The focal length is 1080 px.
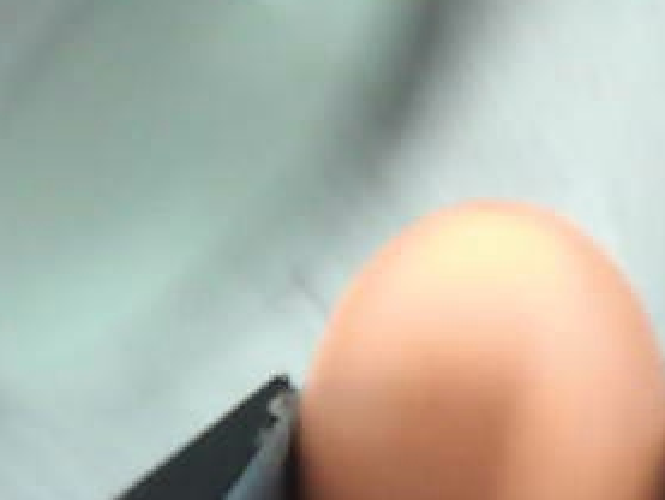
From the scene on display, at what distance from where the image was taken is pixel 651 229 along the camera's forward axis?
247mm

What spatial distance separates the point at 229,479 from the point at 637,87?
179mm

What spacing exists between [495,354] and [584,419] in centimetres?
1.1

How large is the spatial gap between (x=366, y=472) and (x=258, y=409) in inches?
0.62

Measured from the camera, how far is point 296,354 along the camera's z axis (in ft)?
0.88

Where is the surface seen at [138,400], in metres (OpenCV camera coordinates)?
(-0.047, 0.036, 0.278)

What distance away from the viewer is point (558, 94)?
0.26 metres

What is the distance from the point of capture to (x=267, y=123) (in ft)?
0.72

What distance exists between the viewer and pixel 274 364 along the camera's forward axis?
10.63 inches

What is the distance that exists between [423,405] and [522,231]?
24mm

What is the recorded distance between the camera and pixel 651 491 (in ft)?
0.37

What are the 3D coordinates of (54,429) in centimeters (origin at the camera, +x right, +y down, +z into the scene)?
(-6.7, 4.4, 28.3)

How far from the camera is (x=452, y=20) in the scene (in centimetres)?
26.7

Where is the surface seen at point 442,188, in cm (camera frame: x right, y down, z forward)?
(2.7, -1.5, 26.3)

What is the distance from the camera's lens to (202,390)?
274 millimetres

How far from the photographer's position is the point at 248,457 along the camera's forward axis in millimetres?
109
